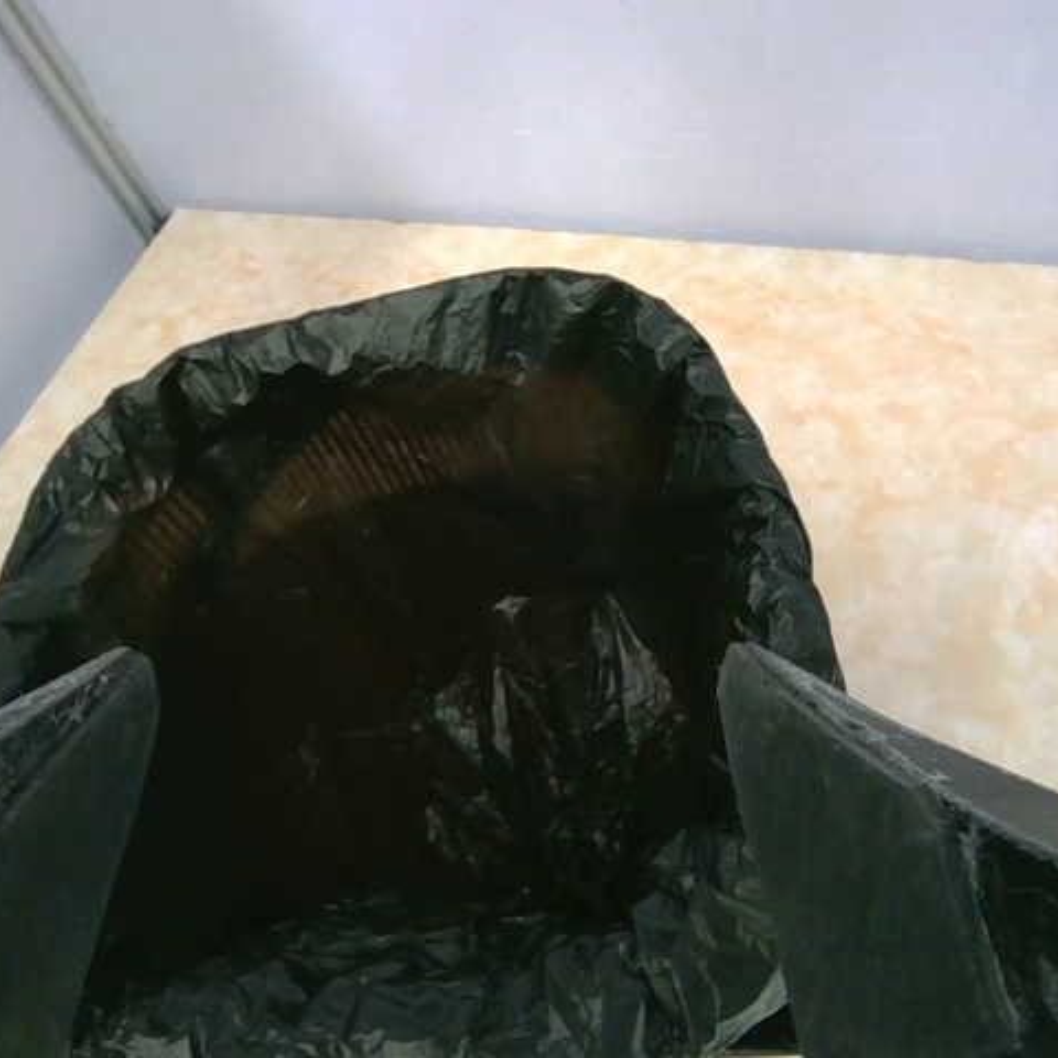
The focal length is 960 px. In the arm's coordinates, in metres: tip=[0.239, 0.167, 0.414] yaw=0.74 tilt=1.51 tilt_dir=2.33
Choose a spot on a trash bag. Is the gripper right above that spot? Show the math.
Trash bag: at (417, 516)
Spot straight below the gripper: (676, 1055)
Error right in the image: about -0.073 m
Error up in the image: about 0.197 m
Image right, in the arm's axes = (cos(yaw), sin(yaw)) = (cos(0.74), sin(0.74)) = (0.738, 0.674)
Image up, in the arm's axes = (-sin(yaw), cos(yaw)) = (-0.674, 0.738)
Move = error right * image right + error up * image up = -0.073 * (0.738, 0.674) + 0.197 * (-0.674, 0.738) = (-0.187, 0.096) m
Target = tip + move = (0.239, 0.167) + (-0.187, 0.096) = (0.052, 0.263) m
Distance to move = sqrt((-0.187)^2 + 0.096^2) = 0.210 m
Lined up (within 0.02 m)? 0.210 >= 0.02, so no
